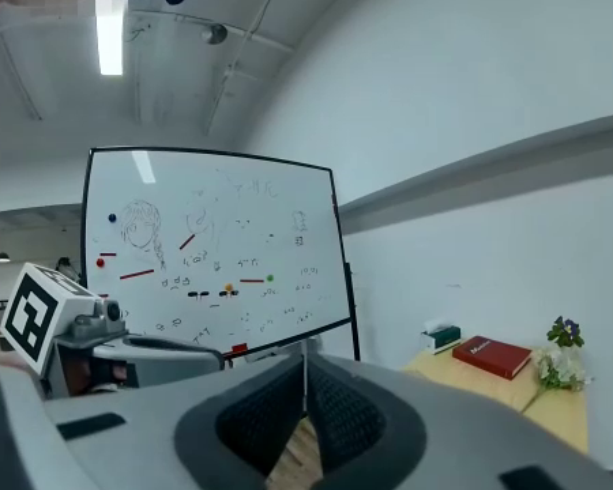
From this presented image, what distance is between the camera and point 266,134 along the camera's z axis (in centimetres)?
191.7

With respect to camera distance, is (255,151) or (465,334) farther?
(255,151)

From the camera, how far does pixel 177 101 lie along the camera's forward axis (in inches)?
77.19

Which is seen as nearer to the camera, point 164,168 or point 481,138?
point 481,138

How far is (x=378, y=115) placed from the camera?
0.897m

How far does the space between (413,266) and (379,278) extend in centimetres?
22.8

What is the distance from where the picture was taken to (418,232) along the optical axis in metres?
0.932

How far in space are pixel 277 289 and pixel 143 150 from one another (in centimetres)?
82.1

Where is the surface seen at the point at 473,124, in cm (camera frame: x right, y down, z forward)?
(59.7, -43.9, 56.0)

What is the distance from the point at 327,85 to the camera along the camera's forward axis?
1170 mm

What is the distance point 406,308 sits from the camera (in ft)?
3.258

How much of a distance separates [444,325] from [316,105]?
1.501m

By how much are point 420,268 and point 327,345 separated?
0.995m

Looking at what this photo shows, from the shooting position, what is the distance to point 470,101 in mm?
548

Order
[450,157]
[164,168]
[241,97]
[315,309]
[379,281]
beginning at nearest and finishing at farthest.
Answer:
[450,157], [164,168], [315,309], [379,281], [241,97]

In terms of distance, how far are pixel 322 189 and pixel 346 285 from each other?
0.546 meters

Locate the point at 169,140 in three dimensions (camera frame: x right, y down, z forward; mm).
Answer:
(-1867, -1449, 2346)

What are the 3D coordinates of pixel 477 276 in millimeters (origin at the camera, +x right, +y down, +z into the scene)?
(718, 128, 710)

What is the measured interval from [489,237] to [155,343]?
1028mm

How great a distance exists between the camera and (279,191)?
975 mm

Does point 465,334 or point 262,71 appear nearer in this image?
point 465,334

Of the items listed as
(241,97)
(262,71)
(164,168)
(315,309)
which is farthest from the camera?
(241,97)

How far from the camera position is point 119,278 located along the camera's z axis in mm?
567
